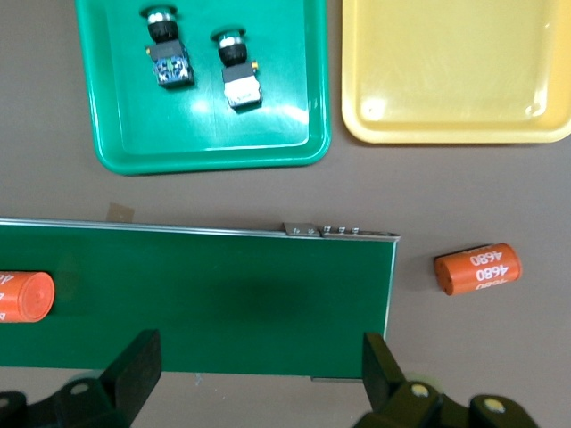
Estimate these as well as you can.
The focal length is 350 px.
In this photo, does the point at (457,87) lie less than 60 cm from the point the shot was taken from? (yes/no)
yes
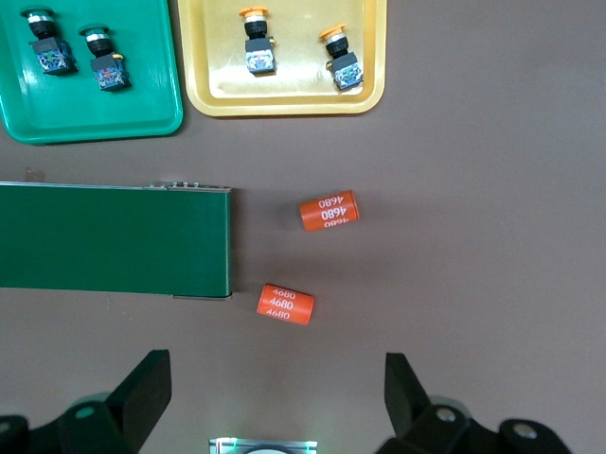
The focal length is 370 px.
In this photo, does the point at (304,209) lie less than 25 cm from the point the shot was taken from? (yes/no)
no
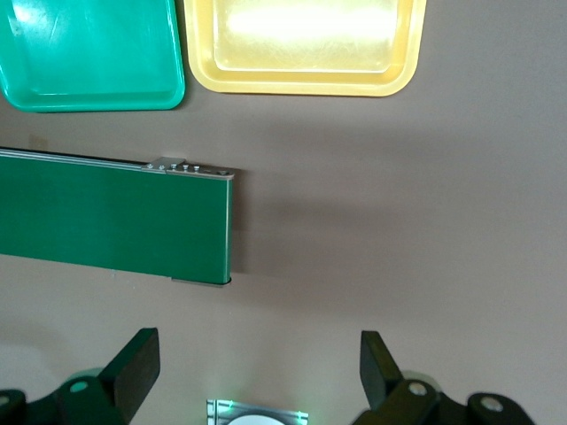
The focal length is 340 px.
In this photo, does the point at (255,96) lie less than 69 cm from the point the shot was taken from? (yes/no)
yes
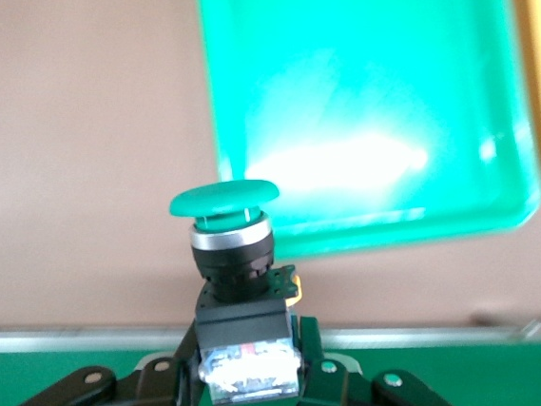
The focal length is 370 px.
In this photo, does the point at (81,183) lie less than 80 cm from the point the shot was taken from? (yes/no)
yes
